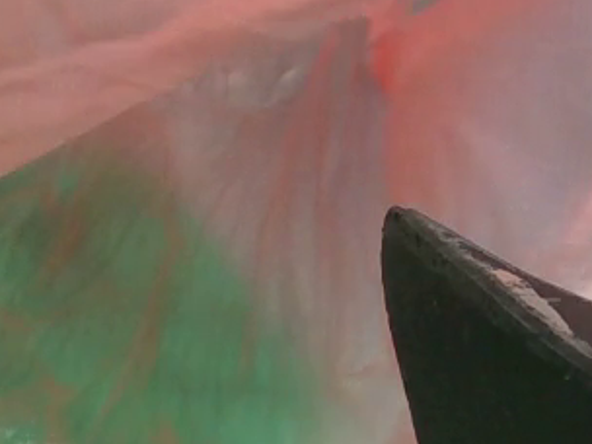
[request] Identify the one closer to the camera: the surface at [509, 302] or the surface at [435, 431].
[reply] surface at [509, 302]
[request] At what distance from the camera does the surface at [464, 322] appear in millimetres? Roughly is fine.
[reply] 119
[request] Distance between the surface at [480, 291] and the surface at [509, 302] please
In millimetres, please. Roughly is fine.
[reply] 6
